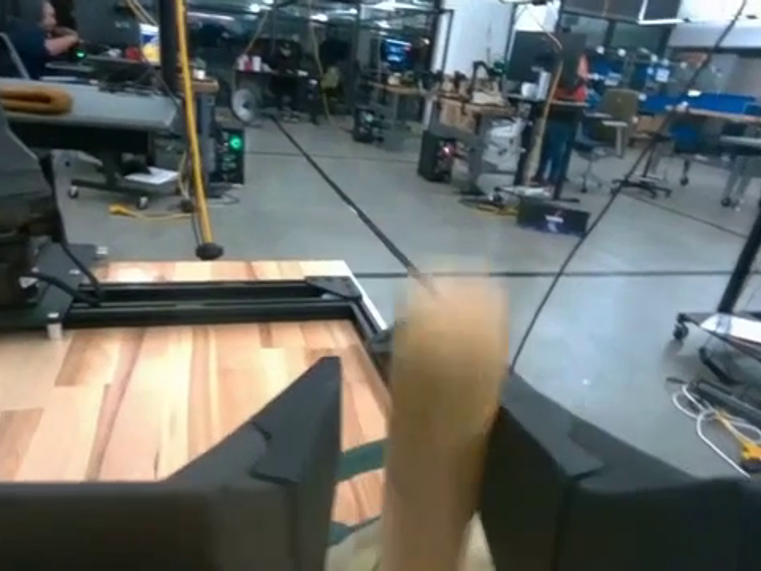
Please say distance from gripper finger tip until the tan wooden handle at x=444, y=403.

28 millimeters

